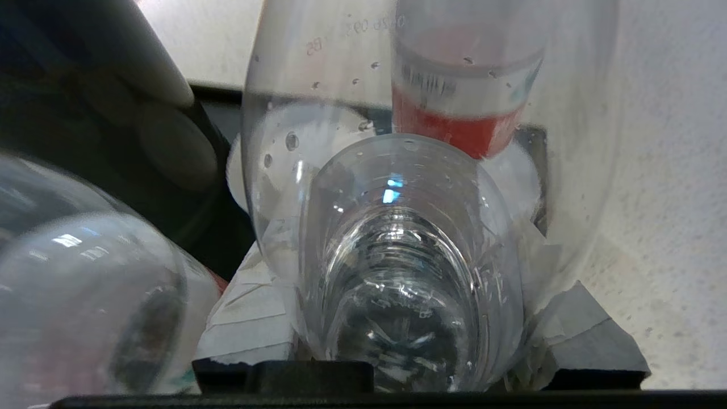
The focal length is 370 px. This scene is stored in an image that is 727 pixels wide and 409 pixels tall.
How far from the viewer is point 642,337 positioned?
20.0 cm

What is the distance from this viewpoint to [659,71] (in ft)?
0.964

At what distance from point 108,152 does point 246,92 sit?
5.61 inches

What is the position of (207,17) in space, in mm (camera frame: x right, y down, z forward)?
(-141, -168, 325)

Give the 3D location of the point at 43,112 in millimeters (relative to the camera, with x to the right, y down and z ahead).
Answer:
(-120, -35, 135)

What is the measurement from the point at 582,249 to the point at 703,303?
6.7cm

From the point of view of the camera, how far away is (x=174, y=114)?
7.93 inches

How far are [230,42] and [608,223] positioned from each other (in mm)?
323

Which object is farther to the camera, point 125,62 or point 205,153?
point 205,153

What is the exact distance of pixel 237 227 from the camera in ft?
0.797

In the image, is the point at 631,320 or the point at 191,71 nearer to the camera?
the point at 631,320

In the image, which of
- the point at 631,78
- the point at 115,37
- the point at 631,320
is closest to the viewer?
the point at 115,37

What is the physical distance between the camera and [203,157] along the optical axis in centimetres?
22.9

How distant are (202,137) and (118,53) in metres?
0.074

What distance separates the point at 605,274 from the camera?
219 millimetres

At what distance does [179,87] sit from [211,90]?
0.094 metres

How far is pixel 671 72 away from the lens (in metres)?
0.293

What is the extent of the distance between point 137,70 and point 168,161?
50 mm

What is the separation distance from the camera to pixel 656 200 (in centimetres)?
24.2

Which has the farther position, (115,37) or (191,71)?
(191,71)

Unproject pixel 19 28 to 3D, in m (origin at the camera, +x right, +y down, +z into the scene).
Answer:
(-0.116, -0.059, 0.121)

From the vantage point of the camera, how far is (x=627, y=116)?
0.905 feet

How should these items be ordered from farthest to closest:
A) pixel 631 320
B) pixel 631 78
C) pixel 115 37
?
1. pixel 631 78
2. pixel 631 320
3. pixel 115 37
